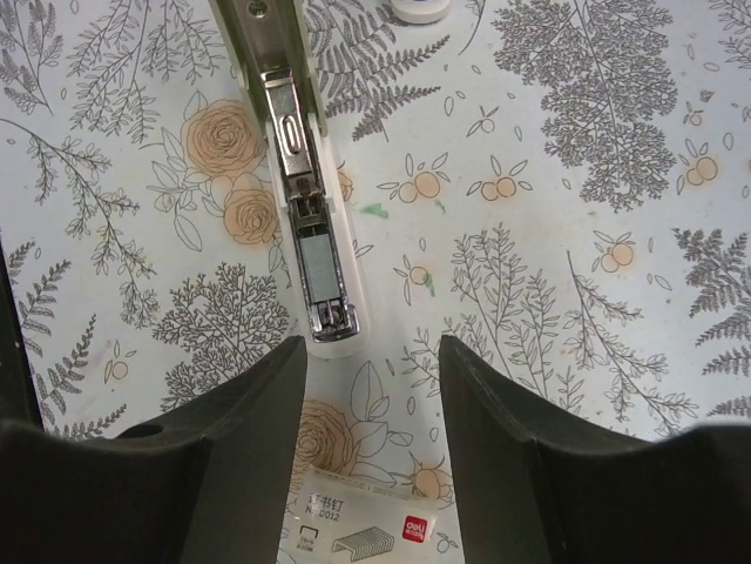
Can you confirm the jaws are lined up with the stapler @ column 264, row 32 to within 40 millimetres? No
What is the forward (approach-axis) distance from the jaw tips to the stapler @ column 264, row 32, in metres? 0.087
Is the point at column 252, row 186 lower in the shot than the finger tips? No
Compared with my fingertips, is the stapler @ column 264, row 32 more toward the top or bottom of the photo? Top
